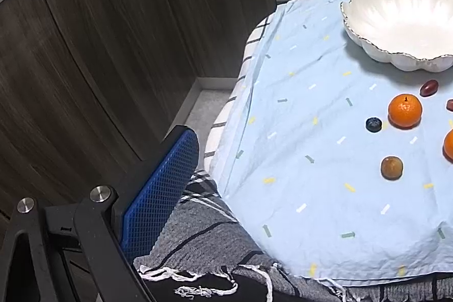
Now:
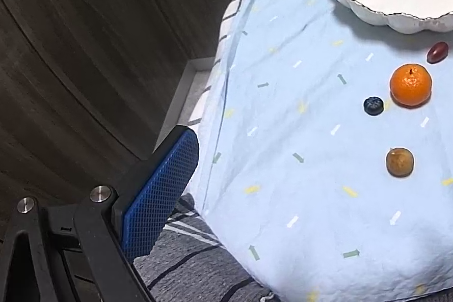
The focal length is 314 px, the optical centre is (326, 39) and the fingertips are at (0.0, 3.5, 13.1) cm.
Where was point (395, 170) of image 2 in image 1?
[388, 173]
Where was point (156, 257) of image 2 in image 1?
[187, 222]
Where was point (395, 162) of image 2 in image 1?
[388, 166]
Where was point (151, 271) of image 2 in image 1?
[182, 233]
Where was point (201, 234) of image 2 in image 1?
[224, 210]
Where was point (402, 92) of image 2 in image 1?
[398, 115]
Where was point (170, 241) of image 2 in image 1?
[200, 211]
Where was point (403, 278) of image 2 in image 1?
[388, 258]
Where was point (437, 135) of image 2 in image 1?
[422, 151]
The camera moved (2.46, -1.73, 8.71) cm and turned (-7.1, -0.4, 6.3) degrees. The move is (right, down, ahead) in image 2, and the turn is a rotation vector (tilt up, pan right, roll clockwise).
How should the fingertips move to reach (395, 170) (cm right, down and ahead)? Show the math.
Same point in image 1: (388, 173)
Lens distortion: large, but it mostly cancels out here
With the camera's turn undone = (388, 173) rotated by (7.1, 0.4, -6.3) degrees = (399, 122)
Shift in y = 122 - 170 = -48 px
Pixels from centre = 122 - 39 = 83 px
Depth = (focal length × move down - pixels from centre × move ahead) / shift = (314 × (-1.73) - 83 × 8.71) / (-48) = (-543.22 - 722.93) / (-48) = -1266.15 / (-48) = 26.4 cm
Right of the camera ≈ 6.3 cm
Down from the camera ≈ 12.0 cm
From the fingertips = (right, down, depth) - fingertips = (6.3, 12.0, 26.4) - (0.0, 3.5, 13.1) = (6.3, 8.5, 13.3) cm
Would the fingertips close on that exact spot? no
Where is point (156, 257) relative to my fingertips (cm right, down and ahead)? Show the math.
Same point in image 1: (187, 222)
Lens distortion: too large to triangulate
Estimated depth ≈ 18.1 cm
Right of the camera ≈ -13.9 cm
Down from the camera ≈ 17.8 cm
From the fingertips = (right, down, depth) - fingertips = (-13.9, 17.8, 18.1) - (0.0, 3.5, 13.1) = (-13.9, 14.3, 5.0) cm
Would the fingertips close on that exact spot? no
